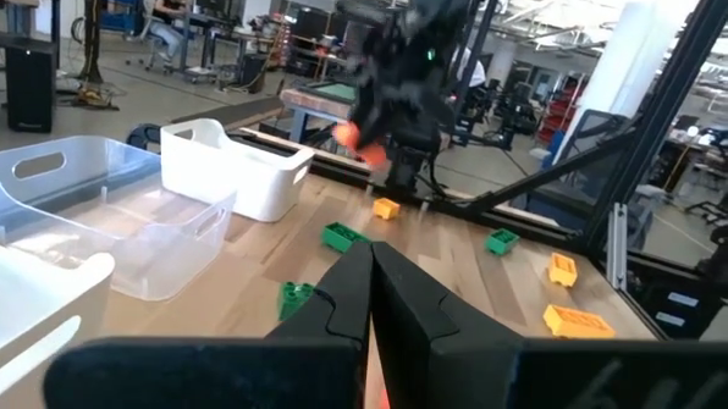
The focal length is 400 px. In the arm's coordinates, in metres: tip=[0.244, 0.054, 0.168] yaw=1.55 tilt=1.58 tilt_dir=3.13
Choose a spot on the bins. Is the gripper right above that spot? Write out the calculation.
Bins: at (106, 214)
Spot straight below the gripper: below the picture
Gap right in the picture ≈ -0.244 m
Gap up in the picture ≈ 0.315 m
Picture right, in the arm's axes = (cos(yaw), sin(yaw)) = (cos(1.55), sin(1.55)) = (0.021, 1.000)
Picture up, in the arm's axes = (-sin(yaw), cos(yaw)) = (-1.000, 0.021)
Move = gap right × picture right + gap up × picture up = -0.244 × (0.021, 1.000) + 0.315 × (-1.000, 0.021) = (-0.320, -0.237) m
New position = tip + move = (0.244, 0.054) + (-0.320, -0.237) = (-0.076, -0.183) m
Distance to move = √((-0.320)² + (-0.237)²) = 0.398 m
Lined up (within 0.02 m)? 0.398 ≥ 0.02, so no
